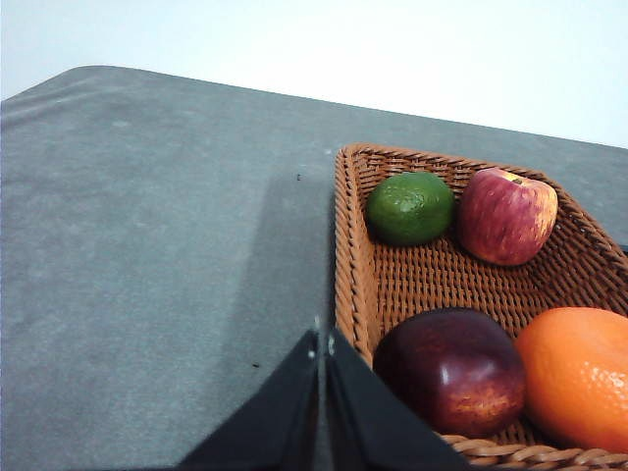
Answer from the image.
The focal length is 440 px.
Question: Compared with the spot at pixel x=536, y=93, is the spot at pixel x=260, y=378 closer to the camera?
Answer: yes

Question: How far into the scene is the spot at pixel x=552, y=367, counting from the camera?
Answer: 8.3 inches

Question: Of the spot at pixel x=130, y=238 and the spot at pixel x=612, y=26, is the latter farther from the camera?
Answer: yes

Question: I need to know if the spot at pixel x=241, y=419 is closer than 1.4 inches to the camera.
Answer: no

